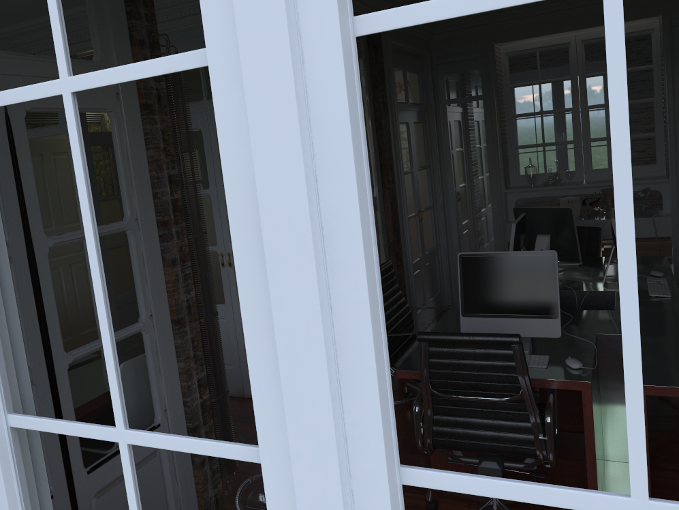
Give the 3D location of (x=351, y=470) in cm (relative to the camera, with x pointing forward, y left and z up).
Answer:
(77, -2, -27)

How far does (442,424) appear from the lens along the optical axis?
2705mm

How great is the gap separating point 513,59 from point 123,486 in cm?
541

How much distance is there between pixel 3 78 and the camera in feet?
6.51

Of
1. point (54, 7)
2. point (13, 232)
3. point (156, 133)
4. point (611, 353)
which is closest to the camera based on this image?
point (54, 7)

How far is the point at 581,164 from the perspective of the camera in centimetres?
607

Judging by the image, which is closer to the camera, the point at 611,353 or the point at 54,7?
the point at 54,7

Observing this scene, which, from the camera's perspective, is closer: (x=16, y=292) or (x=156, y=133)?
(x=16, y=292)

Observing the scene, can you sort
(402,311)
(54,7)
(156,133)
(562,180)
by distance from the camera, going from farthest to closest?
(562,180), (402,311), (156,133), (54,7)

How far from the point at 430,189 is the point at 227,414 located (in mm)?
3776

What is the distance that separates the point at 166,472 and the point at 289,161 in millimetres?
2359

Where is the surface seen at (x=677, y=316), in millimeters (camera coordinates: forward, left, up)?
(3243, -1805, -323)

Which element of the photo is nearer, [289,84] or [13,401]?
[289,84]

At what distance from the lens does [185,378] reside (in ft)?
9.07

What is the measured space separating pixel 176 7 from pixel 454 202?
136 inches

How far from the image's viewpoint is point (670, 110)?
5343mm

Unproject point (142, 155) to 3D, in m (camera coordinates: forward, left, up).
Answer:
(2.55, 0.84, 0.43)

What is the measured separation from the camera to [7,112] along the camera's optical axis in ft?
6.55

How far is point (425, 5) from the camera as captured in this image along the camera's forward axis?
0.64m

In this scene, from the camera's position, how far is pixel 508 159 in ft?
20.8

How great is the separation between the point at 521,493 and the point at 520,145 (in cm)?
599

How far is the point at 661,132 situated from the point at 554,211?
7.24 ft

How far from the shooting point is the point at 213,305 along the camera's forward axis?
291cm
